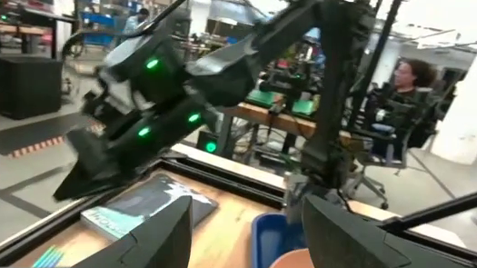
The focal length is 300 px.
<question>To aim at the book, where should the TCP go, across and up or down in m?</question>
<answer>left by 0.191 m and down by 0.199 m</answer>
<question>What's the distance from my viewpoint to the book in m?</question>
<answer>0.479 m</answer>
